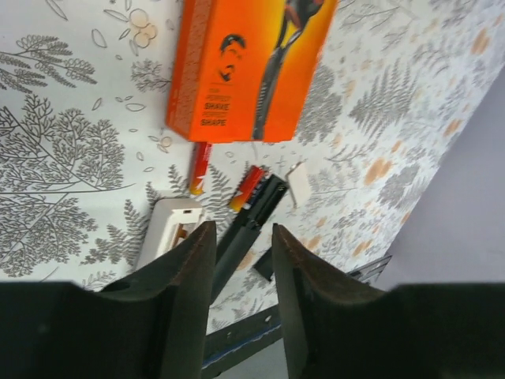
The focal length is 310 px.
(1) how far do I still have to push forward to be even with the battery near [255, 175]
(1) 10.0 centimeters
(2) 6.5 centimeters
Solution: 1
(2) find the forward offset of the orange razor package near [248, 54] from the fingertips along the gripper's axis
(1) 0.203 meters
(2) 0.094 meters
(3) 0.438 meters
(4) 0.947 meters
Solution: 2
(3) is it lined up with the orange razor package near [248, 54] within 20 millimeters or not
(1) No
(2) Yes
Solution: 1
